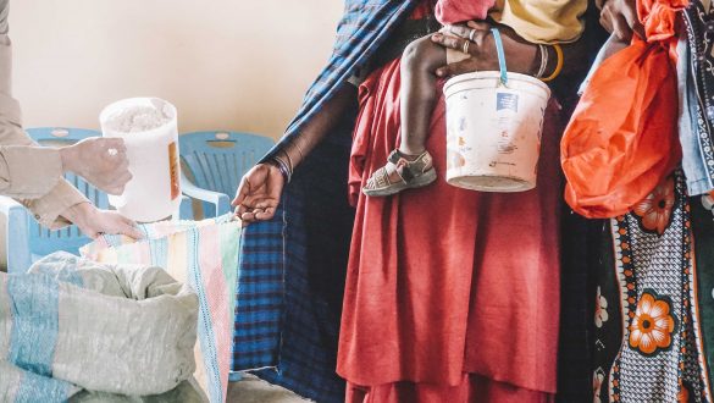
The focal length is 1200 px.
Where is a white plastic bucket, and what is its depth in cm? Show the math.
Pixel: (494, 130)
Opposite edges: (488, 191), (497, 40)
Span in pixels = sqrt((497 - 488)^2 + (191 - 40)^2) = 151 px
Physical span ≈ 29.0 cm
Distance from the camera = focal length * physical span / span in pixels = 1200 * 29.0 / 151 = 230.5 cm
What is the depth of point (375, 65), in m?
2.758
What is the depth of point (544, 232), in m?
2.468
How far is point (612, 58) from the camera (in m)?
2.225
